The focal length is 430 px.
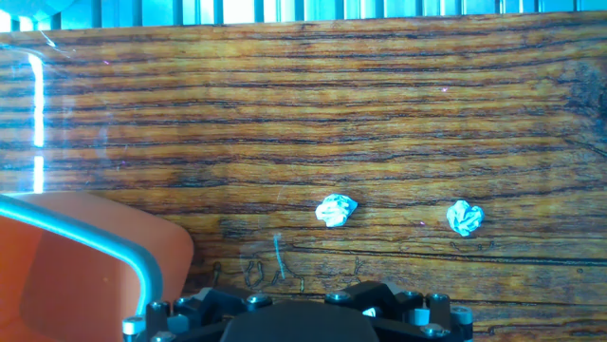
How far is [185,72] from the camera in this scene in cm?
41.9

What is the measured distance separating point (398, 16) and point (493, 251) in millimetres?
249

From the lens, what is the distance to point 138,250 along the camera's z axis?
27.9 centimetres

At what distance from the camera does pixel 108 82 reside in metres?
0.417

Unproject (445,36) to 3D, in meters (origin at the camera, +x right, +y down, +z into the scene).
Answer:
(0.137, -0.128, 0.424)

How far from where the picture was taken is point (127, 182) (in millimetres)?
417

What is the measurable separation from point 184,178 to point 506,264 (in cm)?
32.8

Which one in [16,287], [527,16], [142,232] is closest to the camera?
[142,232]

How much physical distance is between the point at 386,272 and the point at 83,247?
0.294 metres

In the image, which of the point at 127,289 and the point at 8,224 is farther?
the point at 127,289

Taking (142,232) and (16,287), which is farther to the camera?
(16,287)

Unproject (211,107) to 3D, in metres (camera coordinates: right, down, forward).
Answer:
(-0.093, -0.058, 0.419)

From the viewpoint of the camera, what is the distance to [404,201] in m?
0.423

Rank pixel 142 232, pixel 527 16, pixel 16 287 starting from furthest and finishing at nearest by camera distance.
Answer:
pixel 527 16 → pixel 16 287 → pixel 142 232

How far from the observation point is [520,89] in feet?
1.397

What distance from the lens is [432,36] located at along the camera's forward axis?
424mm

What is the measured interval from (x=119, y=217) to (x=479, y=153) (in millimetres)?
338

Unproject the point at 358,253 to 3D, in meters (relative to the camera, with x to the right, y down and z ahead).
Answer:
(0.052, 0.085, 0.422)

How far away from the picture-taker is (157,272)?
0.280 m

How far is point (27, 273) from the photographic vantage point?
409 mm

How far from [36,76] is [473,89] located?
42.6 cm

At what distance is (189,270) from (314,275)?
0.399 ft
